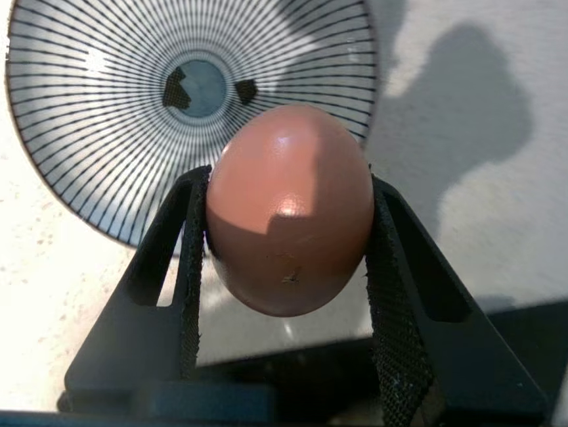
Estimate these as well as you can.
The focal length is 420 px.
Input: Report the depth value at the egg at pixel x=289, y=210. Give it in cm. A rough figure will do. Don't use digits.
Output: Nine centimetres.
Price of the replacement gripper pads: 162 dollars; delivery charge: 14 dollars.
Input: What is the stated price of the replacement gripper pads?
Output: The replacement gripper pads are priced at 162 dollars.
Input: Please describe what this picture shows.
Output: A brown egg is held between two black gripper fingers above a pale surface, beside a round, striped dish containing small dark pieces.
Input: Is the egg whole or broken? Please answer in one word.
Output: Whole
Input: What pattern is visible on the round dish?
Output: Dark radiating lines
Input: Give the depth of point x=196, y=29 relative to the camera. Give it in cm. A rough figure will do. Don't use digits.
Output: Twenty-one centimetres.
